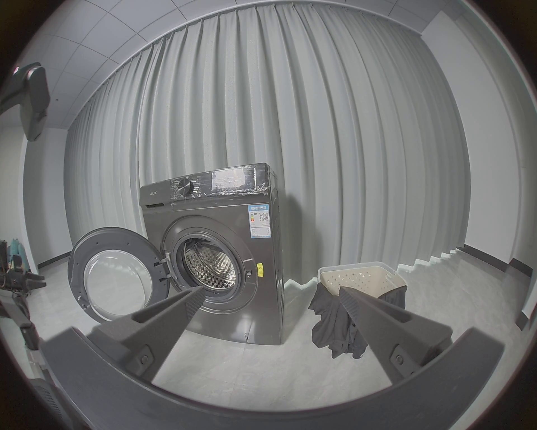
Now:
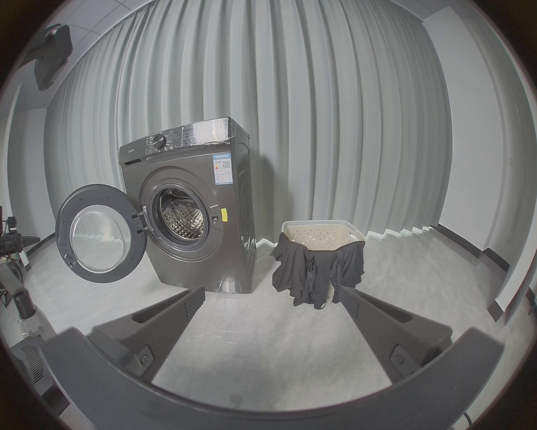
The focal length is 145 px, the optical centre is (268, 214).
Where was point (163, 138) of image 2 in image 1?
[189, 184]
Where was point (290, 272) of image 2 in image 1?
[332, 328]
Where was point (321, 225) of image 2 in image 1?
[356, 268]
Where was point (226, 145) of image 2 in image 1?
[264, 196]
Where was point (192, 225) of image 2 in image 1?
[219, 270]
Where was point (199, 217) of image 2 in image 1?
[226, 261]
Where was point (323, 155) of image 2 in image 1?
[351, 191]
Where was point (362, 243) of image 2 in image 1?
[404, 288]
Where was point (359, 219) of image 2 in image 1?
[389, 252]
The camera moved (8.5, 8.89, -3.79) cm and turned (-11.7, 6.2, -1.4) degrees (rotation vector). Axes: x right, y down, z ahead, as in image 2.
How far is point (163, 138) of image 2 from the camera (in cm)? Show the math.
In image 1: (189, 184)
Lens distortion: too large to triangulate
Estimated depth ~ 43.9 cm
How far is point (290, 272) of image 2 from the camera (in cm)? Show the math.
In image 1: (332, 328)
Lens distortion: too large to triangulate
Estimated depth ~ 55.0 cm
